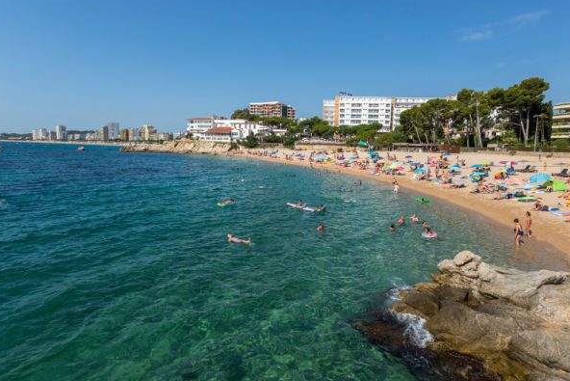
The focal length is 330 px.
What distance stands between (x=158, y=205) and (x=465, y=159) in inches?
1885

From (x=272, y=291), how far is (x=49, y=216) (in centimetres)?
2054

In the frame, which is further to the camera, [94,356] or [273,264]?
[273,264]

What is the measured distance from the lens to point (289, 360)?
9488 millimetres

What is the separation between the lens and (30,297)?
1337 cm

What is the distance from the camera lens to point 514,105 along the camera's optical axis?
59396 millimetres

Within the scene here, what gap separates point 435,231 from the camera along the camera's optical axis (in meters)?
21.6

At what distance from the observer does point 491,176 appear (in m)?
38.5

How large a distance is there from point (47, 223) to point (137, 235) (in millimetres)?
7314

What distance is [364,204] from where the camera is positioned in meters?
30.6

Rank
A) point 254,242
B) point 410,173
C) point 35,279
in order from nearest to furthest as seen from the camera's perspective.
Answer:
point 35,279 → point 254,242 → point 410,173

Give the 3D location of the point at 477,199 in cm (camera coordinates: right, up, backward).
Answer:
(1843, -84, -3025)

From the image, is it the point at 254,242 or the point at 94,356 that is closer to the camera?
the point at 94,356

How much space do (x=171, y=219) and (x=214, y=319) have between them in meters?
15.0

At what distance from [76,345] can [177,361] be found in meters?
3.25

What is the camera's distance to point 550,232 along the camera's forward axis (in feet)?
63.2

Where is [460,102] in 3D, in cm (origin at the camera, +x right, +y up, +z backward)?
(4095, 2033, -7316)

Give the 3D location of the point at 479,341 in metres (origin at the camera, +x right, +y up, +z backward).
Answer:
(5.44, -4.20, -8.90)

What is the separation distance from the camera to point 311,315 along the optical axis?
1159cm

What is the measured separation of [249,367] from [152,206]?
23.2 metres

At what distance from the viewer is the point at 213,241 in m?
19.9

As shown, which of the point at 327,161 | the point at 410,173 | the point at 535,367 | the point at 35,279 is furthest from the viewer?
the point at 327,161

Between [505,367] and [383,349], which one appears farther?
[383,349]
